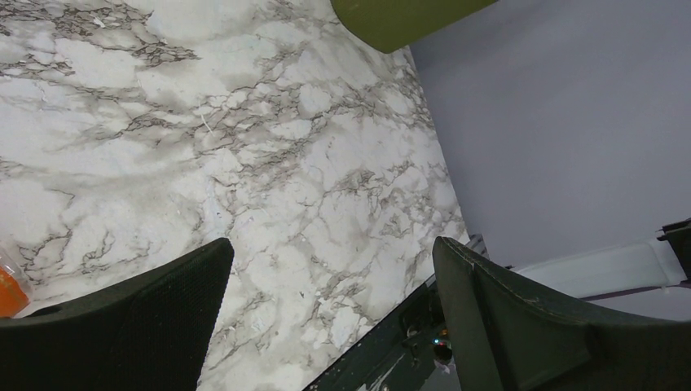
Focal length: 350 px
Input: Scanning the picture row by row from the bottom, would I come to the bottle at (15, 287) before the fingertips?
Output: yes
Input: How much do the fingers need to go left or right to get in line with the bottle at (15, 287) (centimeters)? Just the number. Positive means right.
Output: -17.3
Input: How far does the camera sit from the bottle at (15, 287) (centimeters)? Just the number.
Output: 19.0
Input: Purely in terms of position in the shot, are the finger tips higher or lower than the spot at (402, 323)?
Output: higher
